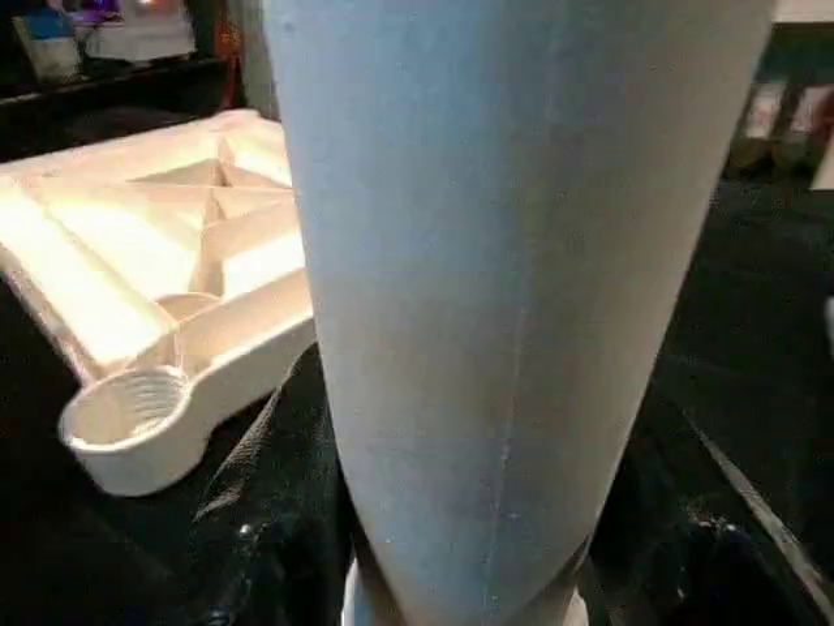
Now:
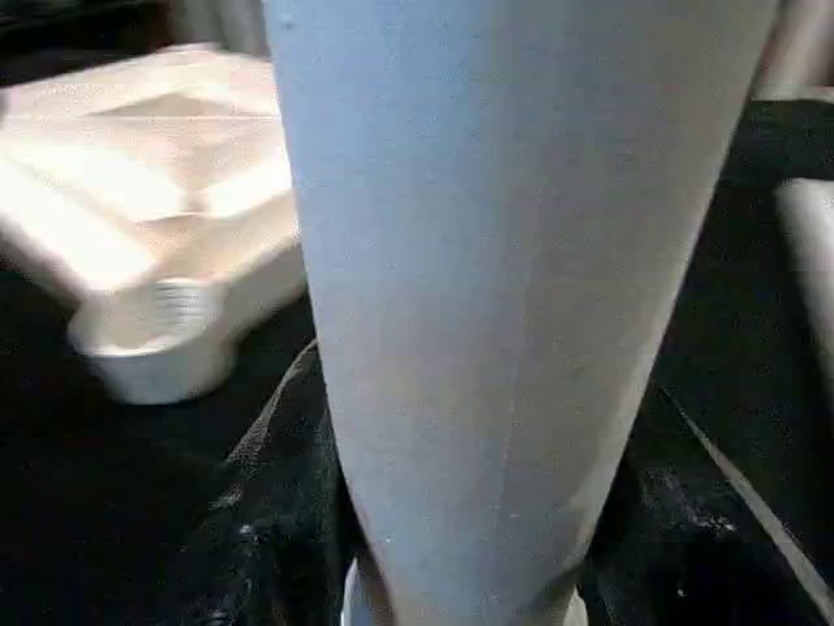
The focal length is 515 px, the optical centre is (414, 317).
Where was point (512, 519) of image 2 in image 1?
moved
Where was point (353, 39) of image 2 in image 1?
moved
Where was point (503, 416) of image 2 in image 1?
moved
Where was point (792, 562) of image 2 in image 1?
on the gripper
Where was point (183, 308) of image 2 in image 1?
[165, 397]
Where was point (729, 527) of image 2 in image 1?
on the gripper
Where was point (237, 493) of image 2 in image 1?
on the gripper
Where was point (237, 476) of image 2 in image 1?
on the gripper
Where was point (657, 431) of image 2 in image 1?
on the gripper
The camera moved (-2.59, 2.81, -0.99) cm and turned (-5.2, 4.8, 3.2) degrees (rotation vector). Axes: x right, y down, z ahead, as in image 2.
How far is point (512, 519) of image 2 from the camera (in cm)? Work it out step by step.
In image 1: it moved, so can't triangulate
Depth ≈ 6.3 cm
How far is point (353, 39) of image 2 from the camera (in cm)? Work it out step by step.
In image 1: it moved, so can't triangulate
Depth ≈ 3.9 cm
